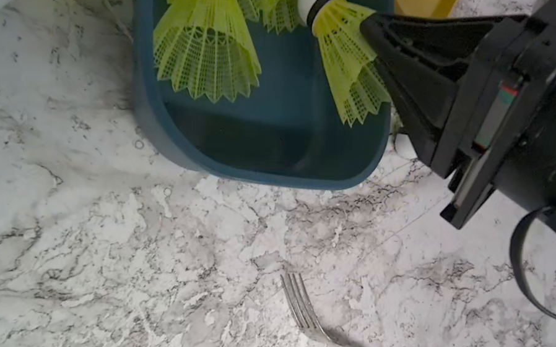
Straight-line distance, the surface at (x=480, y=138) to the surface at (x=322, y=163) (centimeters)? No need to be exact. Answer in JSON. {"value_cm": 15}
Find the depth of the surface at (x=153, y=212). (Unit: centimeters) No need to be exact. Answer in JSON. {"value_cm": 26}
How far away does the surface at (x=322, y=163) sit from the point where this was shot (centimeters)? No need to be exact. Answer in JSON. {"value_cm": 31}
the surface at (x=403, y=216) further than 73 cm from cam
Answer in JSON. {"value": false}
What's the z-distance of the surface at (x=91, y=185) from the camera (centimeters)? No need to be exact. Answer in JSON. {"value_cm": 24}
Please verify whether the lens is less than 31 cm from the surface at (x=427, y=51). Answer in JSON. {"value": true}
